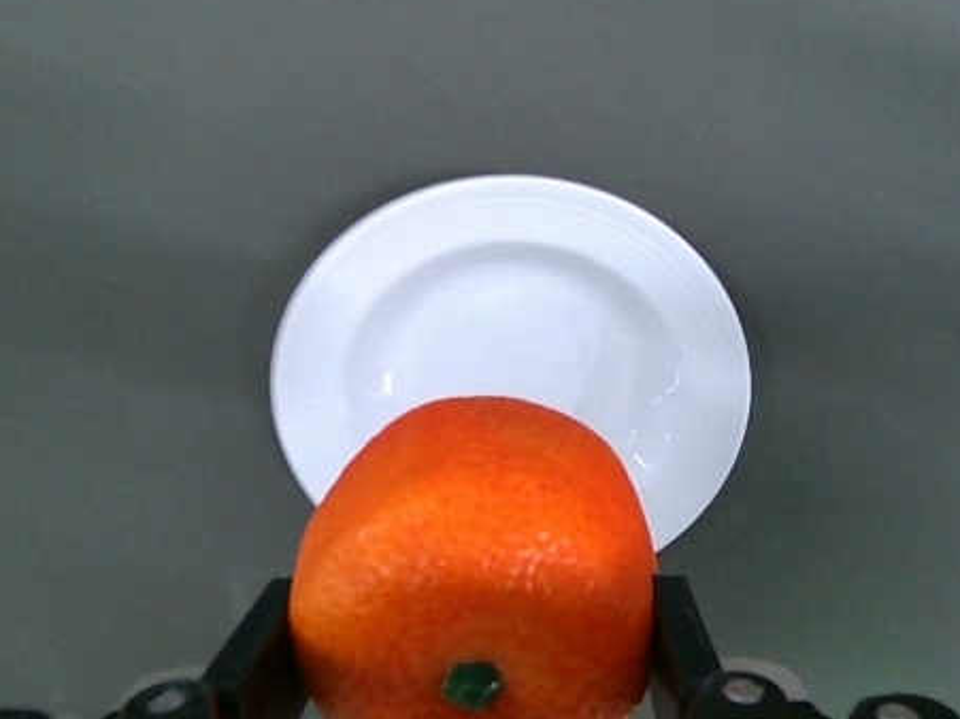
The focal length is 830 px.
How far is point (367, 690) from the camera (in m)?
0.130
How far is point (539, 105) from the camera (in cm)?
36.0
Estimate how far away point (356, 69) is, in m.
0.353
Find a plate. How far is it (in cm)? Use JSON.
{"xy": [522, 286], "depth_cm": 38.5}
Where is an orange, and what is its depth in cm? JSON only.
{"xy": [471, 598], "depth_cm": 12.5}
